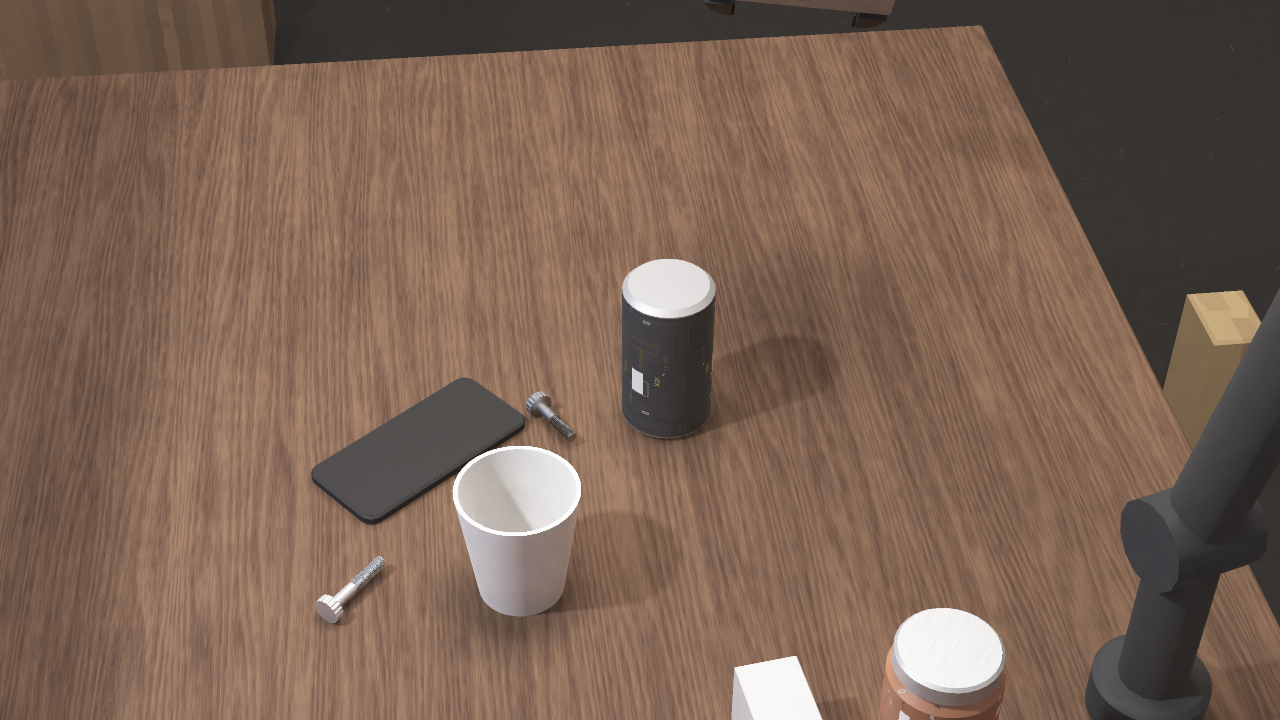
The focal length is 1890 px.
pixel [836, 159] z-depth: 5.5 feet
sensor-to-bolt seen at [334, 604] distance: 4.1 feet
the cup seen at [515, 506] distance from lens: 4.2 feet
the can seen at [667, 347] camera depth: 4.3 feet
